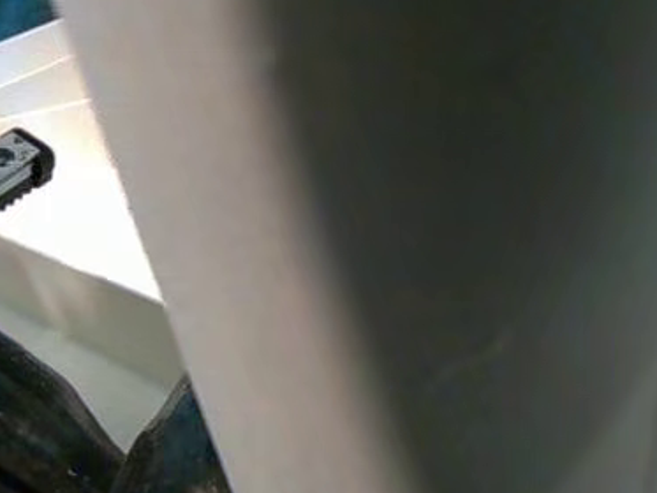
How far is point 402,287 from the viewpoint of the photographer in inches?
1.96

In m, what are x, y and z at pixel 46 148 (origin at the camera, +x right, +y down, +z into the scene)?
(-0.059, -0.021, 0.156)

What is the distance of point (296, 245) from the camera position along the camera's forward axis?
50mm

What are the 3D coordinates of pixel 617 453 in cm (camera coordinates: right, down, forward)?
(2.3, 1.6, 5.6)

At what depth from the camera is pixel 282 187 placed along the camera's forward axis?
48mm

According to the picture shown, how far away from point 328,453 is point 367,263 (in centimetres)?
1.8

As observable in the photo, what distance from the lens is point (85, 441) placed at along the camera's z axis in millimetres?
131

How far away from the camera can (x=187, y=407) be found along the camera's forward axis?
0.234 ft

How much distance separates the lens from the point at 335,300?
0.052 m

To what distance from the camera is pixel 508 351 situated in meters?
0.051

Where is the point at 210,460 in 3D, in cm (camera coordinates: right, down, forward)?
(-1.0, 1.9, 6.6)

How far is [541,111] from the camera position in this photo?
4.3 centimetres

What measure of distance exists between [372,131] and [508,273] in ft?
0.044

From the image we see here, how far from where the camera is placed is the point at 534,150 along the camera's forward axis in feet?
0.144

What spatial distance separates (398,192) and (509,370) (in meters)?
0.016

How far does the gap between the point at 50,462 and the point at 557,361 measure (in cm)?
10.2
